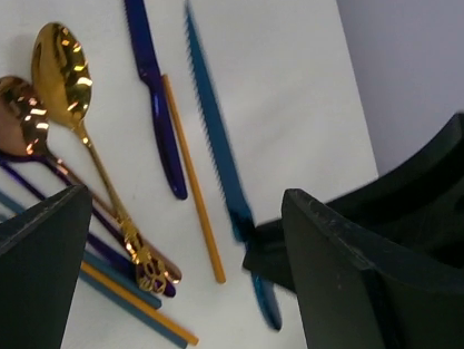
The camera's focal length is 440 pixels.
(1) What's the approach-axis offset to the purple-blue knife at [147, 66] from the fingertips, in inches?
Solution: ~6.9 in
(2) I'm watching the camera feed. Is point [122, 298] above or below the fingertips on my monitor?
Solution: Below
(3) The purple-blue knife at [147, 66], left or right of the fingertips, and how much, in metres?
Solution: 0.038 m left
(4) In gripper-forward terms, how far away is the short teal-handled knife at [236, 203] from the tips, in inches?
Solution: ~1.1 in
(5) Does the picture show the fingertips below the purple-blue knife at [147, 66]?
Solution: Yes
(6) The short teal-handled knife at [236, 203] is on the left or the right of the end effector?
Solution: Right
